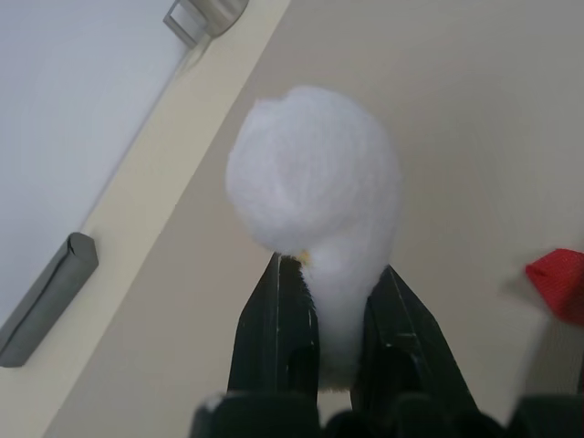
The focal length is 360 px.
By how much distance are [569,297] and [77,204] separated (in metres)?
0.587

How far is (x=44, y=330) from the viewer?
1.362 feet

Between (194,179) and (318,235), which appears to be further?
(194,179)

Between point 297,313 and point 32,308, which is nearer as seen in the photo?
point 297,313

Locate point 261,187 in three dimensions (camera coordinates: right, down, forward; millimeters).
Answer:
(-5, -6, 62)

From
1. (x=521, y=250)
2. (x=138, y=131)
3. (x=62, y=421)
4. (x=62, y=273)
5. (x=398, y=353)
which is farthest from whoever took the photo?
(x=138, y=131)

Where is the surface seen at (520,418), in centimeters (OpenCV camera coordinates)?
(3.3, 2.8, 5.1)

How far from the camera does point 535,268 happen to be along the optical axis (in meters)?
0.135

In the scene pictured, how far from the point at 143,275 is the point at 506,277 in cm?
30.6

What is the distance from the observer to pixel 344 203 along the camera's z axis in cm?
6.1

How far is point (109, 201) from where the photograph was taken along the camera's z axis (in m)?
0.488

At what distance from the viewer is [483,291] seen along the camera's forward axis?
146 millimetres

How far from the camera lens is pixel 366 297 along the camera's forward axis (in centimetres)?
6.5

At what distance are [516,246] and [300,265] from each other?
11.8 cm

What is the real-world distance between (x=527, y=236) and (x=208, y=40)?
51.9 centimetres

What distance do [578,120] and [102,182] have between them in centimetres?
57.2

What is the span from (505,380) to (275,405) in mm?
116

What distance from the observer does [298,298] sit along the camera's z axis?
63mm

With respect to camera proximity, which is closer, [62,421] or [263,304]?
[263,304]

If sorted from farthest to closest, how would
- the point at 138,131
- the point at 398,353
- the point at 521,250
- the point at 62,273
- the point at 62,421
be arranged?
the point at 138,131
the point at 62,273
the point at 62,421
the point at 521,250
the point at 398,353

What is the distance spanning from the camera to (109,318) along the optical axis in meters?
0.344

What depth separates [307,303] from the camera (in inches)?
2.46

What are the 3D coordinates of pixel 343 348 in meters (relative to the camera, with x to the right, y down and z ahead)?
(0.009, 0.023, 0.066)
